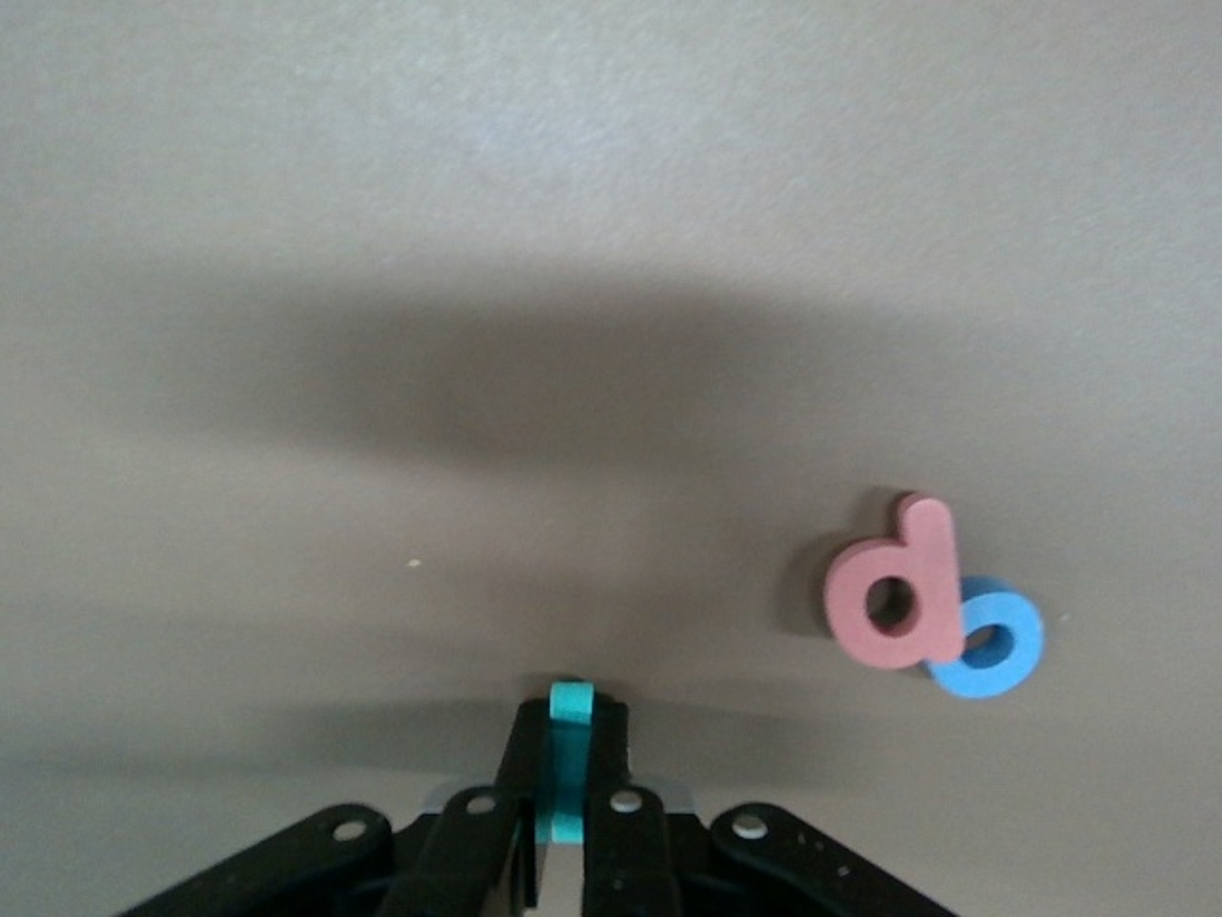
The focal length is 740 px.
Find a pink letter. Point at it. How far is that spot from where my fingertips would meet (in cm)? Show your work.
Where the fingertips would meet: pixel (570, 746), depth ≈ 16.4 cm
Pink letter: pixel (923, 558), depth ≈ 14.1 cm
Ahead = object depth - fingertip depth = 14.1 - 16.4 = -2.3 cm
Right of the fingertips ≈ 6.9 cm
Down from the fingertips ≈ -4.5 cm
Total distance = √(ahead² + right² + down²) = √((-2.3)² + 6.9² + (-4.5)²) = 8.6 cm
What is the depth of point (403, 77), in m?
0.12
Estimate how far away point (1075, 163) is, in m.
0.13
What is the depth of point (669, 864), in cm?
9.7
